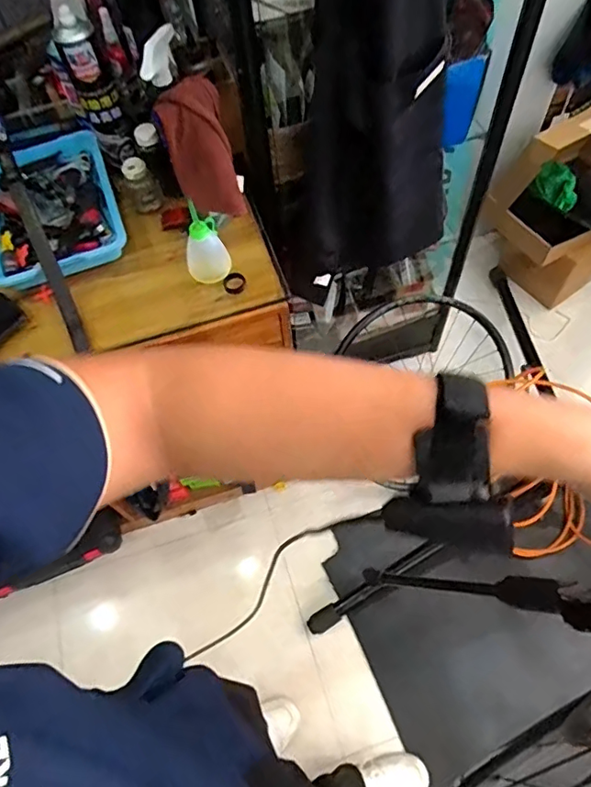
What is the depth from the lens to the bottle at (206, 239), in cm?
85.6
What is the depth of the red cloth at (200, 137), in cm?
81.6
